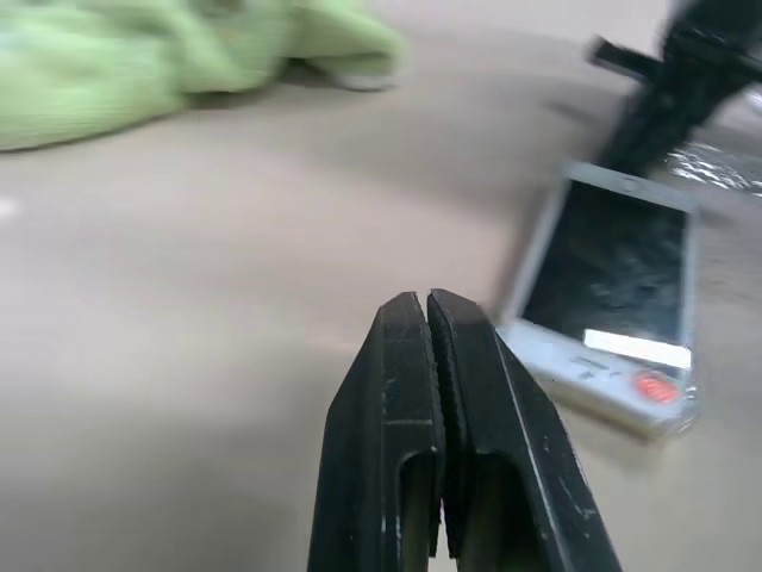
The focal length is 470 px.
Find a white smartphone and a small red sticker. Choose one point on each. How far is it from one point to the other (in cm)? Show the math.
White smartphone: at (597, 316), depth ≈ 17.1 cm
Small red sticker: at (655, 387), depth ≈ 15.1 cm
Offset in the image plane ≈ 2.4 cm
Depth offset = 17.1 - 15.1 = 2.0 cm
Total distance = sqrt(offset in the image plane^2 + depth offset^2) = sqrt(2.4^2 + 2.0^2) = 3.1 cm
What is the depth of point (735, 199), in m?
0.247
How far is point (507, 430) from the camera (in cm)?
6.1
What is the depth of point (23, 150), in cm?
20.3
